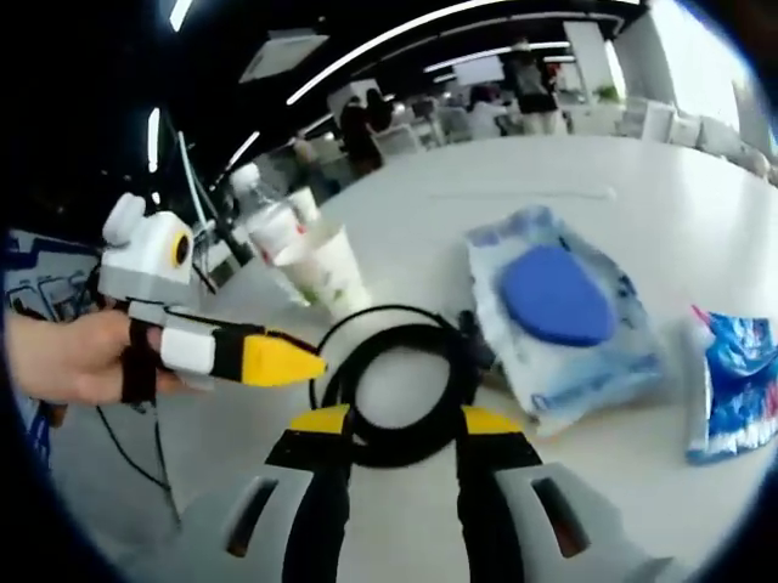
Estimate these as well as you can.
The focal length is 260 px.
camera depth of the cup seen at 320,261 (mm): 197
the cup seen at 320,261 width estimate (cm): 6
